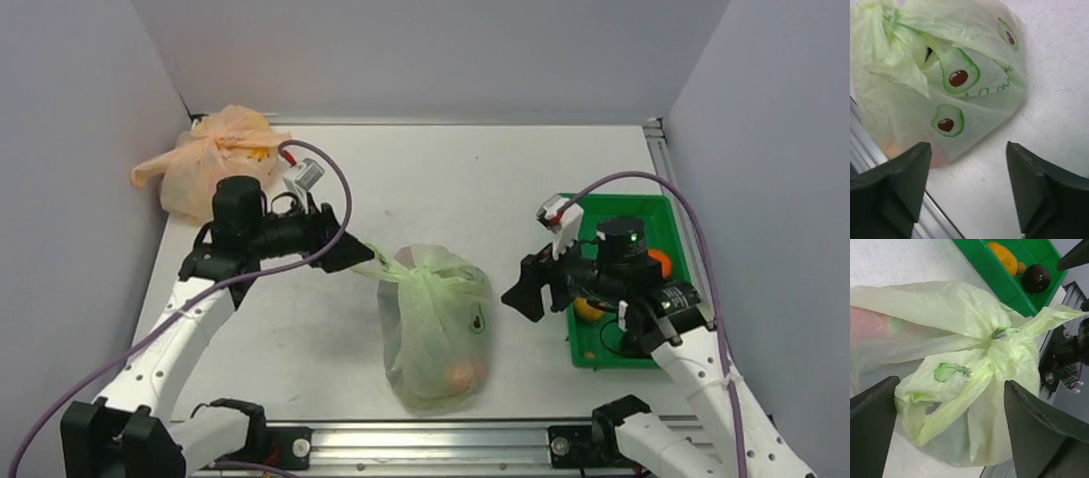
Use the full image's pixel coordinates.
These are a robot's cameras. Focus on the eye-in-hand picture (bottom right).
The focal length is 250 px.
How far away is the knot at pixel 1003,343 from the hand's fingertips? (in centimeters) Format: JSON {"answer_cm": 8.7}
